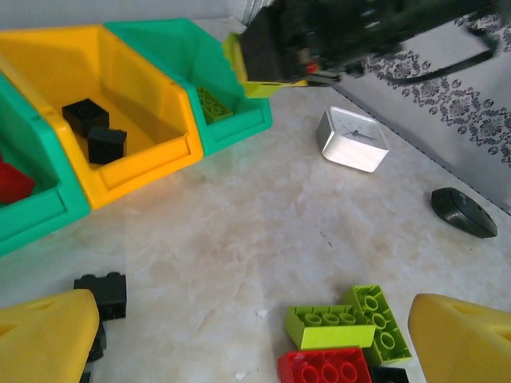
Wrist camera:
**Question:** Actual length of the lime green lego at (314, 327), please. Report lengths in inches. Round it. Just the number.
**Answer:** 3

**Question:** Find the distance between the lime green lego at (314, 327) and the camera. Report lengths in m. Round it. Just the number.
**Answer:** 0.23

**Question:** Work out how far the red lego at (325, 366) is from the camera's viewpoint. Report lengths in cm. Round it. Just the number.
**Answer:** 23

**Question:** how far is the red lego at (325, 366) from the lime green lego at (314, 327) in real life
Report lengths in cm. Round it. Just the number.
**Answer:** 3

